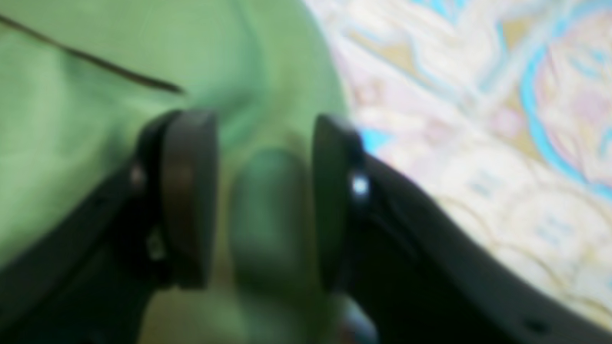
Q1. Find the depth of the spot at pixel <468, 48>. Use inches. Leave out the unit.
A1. 7.4

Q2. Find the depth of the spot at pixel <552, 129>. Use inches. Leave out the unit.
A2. 7.0

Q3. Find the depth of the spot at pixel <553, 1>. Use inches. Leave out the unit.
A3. 7.3

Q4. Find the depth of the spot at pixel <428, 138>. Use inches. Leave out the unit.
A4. 7.3

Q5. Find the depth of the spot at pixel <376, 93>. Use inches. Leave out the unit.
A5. 7.6

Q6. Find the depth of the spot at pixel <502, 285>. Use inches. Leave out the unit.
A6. 2.6

